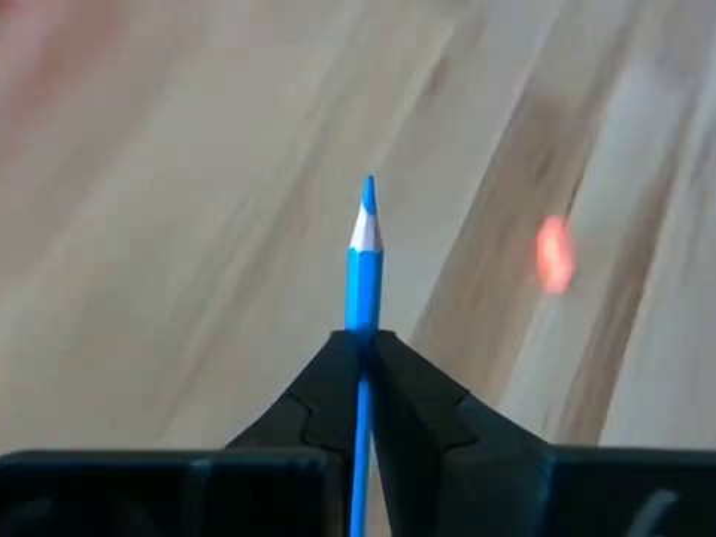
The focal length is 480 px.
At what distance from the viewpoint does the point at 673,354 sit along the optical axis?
222 mm

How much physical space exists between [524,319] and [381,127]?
0.106 meters

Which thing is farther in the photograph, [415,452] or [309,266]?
[309,266]

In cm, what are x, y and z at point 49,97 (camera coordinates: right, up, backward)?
(-12.9, 7.2, -19.2)

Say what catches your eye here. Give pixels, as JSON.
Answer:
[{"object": "blue pencil", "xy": [363, 284]}]

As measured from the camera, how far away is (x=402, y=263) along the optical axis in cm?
20.6

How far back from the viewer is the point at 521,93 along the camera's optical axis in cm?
24.6

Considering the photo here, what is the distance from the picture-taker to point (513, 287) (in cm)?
21.4

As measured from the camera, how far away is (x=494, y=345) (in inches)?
8.07

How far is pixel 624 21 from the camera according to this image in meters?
0.275

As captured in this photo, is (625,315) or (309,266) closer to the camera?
(309,266)

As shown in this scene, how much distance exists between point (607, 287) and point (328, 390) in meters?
0.190

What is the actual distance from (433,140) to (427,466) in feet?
0.607

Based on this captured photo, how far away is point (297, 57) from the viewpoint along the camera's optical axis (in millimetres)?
224

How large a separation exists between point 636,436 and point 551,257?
0.268 ft

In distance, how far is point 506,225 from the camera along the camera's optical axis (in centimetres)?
22.2

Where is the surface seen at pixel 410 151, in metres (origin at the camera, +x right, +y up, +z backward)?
(0.024, 0.053, -0.223)

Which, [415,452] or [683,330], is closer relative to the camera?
[415,452]
